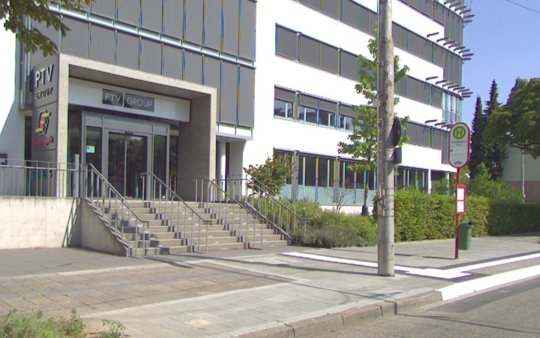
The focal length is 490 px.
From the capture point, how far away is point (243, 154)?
2373 centimetres

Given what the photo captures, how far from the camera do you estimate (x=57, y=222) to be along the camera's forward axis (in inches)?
487

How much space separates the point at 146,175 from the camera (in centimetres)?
1781

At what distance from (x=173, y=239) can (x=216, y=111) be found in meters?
7.36

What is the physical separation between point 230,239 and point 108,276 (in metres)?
6.11

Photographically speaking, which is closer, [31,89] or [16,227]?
[16,227]

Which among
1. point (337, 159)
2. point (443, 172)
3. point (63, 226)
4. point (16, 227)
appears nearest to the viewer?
point (16, 227)

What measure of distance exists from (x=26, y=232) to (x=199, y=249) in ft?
14.7

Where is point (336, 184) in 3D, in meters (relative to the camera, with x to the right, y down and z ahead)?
(3.82, 0.92, 29.46)

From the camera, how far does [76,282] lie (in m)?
7.66

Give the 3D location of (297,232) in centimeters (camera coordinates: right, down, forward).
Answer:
(87, 197, 1600)

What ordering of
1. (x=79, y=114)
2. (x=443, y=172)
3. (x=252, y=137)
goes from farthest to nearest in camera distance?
1. (x=443, y=172)
2. (x=252, y=137)
3. (x=79, y=114)

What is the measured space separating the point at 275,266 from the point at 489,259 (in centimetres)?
605

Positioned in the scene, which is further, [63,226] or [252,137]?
[252,137]

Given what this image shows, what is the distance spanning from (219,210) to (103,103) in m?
5.41

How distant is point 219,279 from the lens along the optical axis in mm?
8569

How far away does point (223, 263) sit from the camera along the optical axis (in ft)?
34.5

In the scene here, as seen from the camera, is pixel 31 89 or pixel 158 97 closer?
pixel 31 89

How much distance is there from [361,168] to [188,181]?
6928mm

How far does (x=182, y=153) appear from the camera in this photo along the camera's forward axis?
1977cm

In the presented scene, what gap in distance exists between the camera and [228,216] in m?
15.7

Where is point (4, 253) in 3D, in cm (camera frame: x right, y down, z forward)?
(-601, 181, 1029)

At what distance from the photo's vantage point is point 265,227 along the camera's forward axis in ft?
51.9
